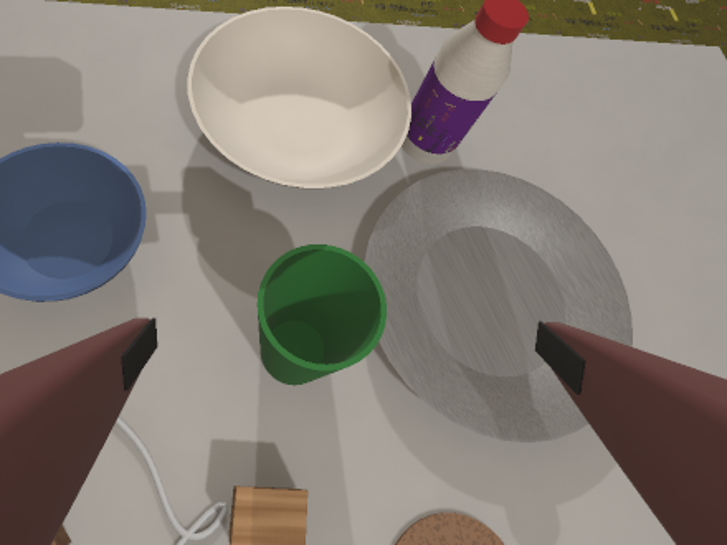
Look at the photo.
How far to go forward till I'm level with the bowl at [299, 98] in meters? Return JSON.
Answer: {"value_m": 0.322}
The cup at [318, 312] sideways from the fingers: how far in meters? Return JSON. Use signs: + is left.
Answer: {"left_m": 0.006}
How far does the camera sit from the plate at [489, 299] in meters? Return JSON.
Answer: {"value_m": 0.392}
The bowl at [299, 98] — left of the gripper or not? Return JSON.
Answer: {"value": true}
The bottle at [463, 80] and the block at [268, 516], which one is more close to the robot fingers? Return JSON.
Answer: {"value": "block"}
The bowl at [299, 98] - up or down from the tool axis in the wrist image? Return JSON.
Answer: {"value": "up"}
